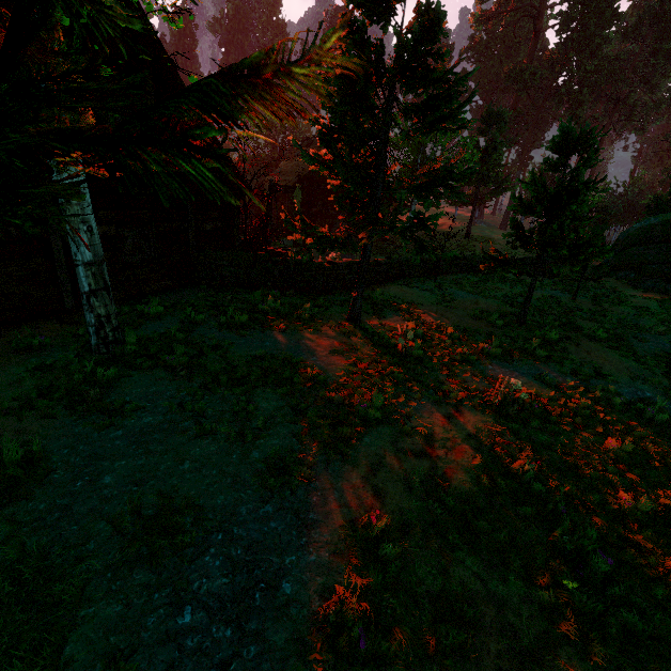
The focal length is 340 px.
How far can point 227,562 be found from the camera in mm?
3531

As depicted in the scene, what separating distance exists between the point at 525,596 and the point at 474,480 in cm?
158

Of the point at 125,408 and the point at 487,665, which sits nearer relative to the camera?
the point at 487,665

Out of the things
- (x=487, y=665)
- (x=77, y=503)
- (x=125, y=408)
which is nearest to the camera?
(x=487, y=665)

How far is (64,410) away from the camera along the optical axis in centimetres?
532

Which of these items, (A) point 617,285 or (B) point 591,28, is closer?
(A) point 617,285

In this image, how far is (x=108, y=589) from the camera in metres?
3.12

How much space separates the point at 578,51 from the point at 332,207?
40366 millimetres

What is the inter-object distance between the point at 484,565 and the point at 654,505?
3.14 metres

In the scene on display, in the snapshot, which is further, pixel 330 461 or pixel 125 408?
pixel 125 408

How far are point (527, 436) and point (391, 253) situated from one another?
2055 centimetres

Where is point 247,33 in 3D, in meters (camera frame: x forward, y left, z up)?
(68.58, 17.58, 60.24)

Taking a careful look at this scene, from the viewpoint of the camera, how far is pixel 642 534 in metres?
4.96

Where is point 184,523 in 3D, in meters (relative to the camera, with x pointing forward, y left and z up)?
(3.73, 1.66, -2.06)

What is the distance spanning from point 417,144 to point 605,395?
22363mm

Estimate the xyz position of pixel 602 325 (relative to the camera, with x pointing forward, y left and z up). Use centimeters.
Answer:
(1310, -1019, 39)

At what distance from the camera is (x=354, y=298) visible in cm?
1016

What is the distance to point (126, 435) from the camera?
495cm

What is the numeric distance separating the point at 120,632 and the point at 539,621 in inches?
167

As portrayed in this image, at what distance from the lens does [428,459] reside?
18.1ft

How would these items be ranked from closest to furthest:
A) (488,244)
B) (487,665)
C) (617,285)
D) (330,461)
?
(487,665), (330,461), (617,285), (488,244)

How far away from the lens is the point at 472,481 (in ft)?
17.5

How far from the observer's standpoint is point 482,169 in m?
30.8
